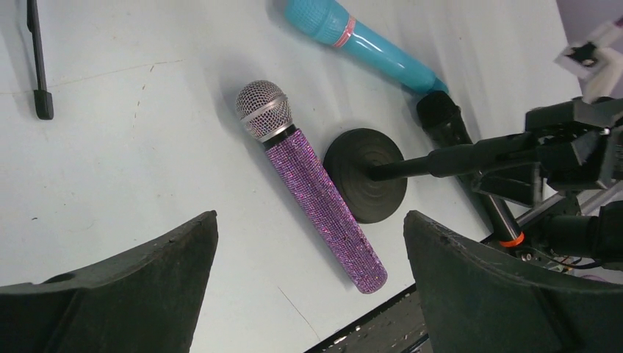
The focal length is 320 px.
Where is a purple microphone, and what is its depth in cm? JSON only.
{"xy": [262, 107], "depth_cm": 27.6}
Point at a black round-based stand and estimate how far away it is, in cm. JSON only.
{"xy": [362, 150], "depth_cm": 35.3}
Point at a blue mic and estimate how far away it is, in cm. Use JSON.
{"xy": [323, 20], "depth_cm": 32.2}
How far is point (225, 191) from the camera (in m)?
0.301
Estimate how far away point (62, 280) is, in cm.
7.1
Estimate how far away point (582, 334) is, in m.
0.055
